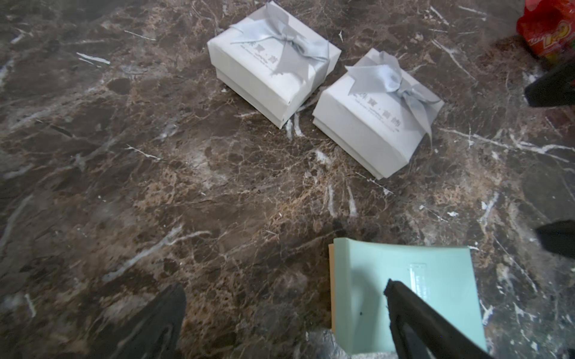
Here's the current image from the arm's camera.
**Question:** will need to grip the box near (x=370, y=122), how wide is it
Give it in millimetres. Roughly is fine.
**Answer:** About 72 mm.

